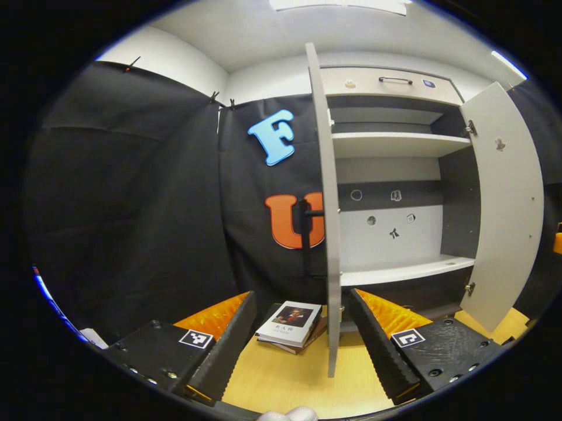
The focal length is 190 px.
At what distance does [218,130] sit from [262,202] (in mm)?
533

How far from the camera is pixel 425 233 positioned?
0.56 m

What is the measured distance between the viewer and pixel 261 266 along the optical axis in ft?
2.98

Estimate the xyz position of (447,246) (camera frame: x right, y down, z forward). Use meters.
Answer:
(0.619, 0.155, 0.485)

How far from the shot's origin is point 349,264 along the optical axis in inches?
25.94

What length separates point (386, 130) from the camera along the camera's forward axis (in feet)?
1.90

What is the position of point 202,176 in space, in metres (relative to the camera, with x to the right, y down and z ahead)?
(-0.372, -0.177, 0.812)

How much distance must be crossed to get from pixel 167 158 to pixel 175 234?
0.34m

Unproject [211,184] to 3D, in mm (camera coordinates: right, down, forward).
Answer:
(-340, -143, 863)

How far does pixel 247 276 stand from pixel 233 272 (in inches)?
3.17

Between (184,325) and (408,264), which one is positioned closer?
(184,325)

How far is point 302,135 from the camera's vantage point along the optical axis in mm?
837

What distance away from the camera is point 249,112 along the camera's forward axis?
0.90 metres

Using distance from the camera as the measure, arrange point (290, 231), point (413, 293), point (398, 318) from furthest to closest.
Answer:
point (290, 231) → point (413, 293) → point (398, 318)

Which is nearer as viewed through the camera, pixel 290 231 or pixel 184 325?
pixel 184 325

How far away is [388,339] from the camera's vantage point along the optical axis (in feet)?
0.21

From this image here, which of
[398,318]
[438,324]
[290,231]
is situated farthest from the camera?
[290,231]

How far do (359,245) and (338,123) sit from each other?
54.1cm

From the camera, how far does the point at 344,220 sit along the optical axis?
0.65 meters

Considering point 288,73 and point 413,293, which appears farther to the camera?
point 288,73

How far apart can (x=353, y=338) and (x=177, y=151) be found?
42.80 inches

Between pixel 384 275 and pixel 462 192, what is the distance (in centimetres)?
40.4

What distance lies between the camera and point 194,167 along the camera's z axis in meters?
0.77
